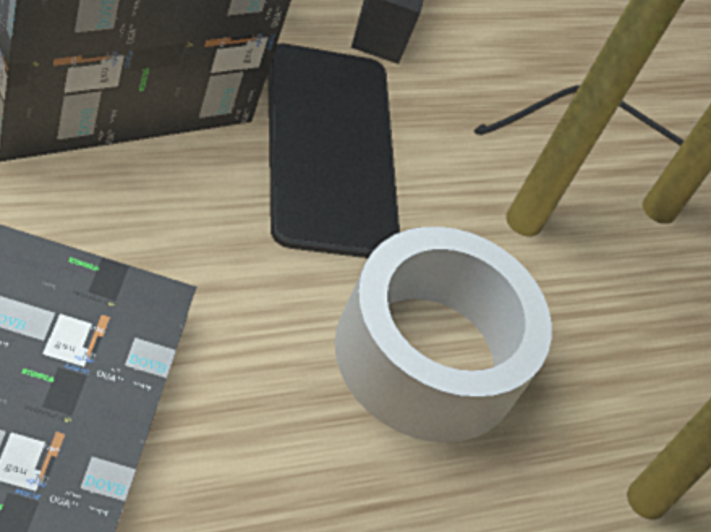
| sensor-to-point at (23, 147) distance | 29 in. |
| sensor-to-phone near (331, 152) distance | 32 in. |
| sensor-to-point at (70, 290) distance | 27 in. |
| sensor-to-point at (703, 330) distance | 32 in. |
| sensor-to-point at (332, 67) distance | 33 in. |
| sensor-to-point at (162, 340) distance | 27 in. |
